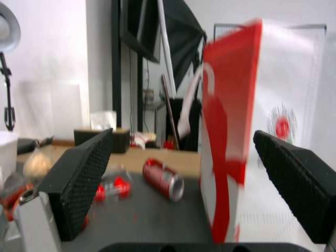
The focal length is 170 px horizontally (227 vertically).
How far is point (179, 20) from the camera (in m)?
1.29
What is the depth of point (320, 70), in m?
0.20
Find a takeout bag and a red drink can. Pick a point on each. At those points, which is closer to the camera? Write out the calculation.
Takeout bag: at (230, 139), depth ≈ 23.8 cm
Red drink can: at (163, 178), depth ≈ 46.7 cm
Comparison: 23.8 < 46.7
Answer: takeout bag
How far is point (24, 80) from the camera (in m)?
0.86
